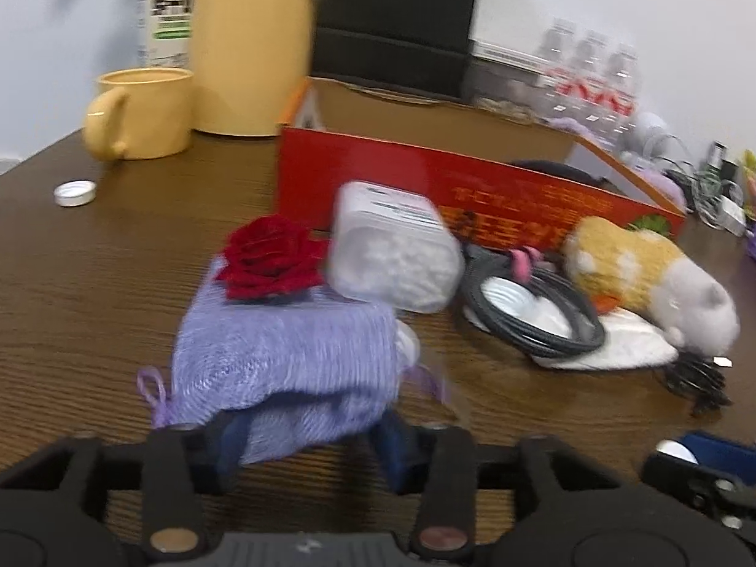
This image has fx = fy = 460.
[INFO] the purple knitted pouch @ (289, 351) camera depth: 15 centimeters
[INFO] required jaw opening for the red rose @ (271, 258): 5 centimeters
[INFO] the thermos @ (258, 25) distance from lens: 41 centimeters
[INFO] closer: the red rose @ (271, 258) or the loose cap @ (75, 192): the red rose
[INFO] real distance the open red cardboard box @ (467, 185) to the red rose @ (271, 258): 15 centimeters
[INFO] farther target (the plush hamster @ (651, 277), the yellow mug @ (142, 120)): the yellow mug
